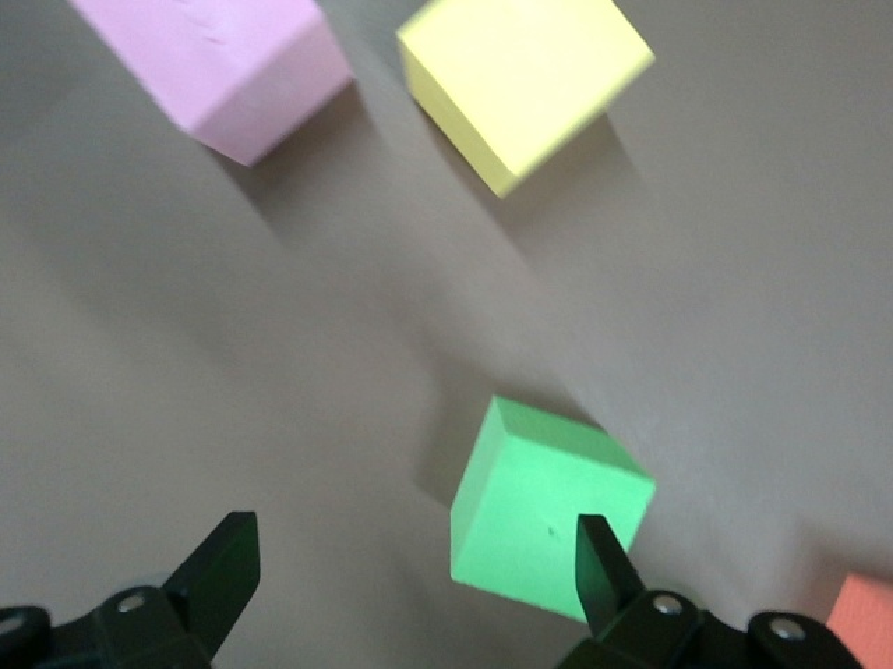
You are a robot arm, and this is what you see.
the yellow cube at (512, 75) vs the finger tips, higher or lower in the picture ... higher
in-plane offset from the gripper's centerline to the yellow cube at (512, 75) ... 1.2 inches right, then 5.9 inches up
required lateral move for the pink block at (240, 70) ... left
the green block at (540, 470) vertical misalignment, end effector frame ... 0.4 inches up
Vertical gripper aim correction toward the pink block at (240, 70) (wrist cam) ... up
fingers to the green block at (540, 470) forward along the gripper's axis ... 1.4 inches
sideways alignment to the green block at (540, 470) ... 1.7 inches right
